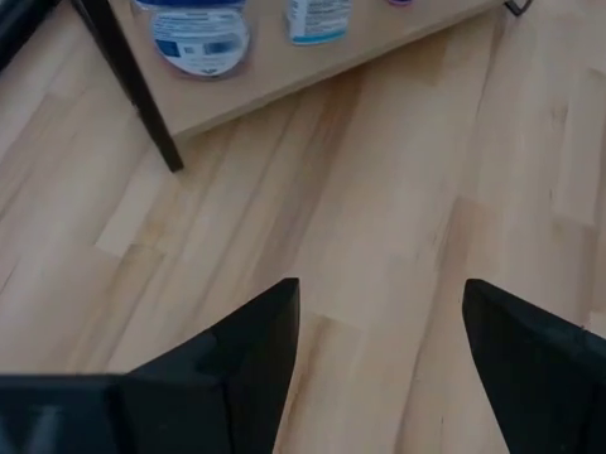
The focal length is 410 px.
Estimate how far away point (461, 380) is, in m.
0.311
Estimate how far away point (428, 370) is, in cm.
30.9
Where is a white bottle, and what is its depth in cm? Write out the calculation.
Location: (330, 24)
Opposite edges: (288, 22), (347, 22)
Span in pixels = 347 - 288 = 59 px
Physical span ≈ 4.7 cm
Depth = focal length · physical span / span in pixels = 410 · 4.7 / 59 = 32.7 cm
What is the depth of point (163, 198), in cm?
31.4
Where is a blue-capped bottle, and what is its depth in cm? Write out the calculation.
Location: (198, 27)
Opposite edges: (150, 39), (250, 39)
Span in pixels = 250 - 150 = 100 px
Physical span ≈ 6.3 cm
Depth = focal length · physical span / span in pixels = 410 · 6.3 / 100 = 25.8 cm
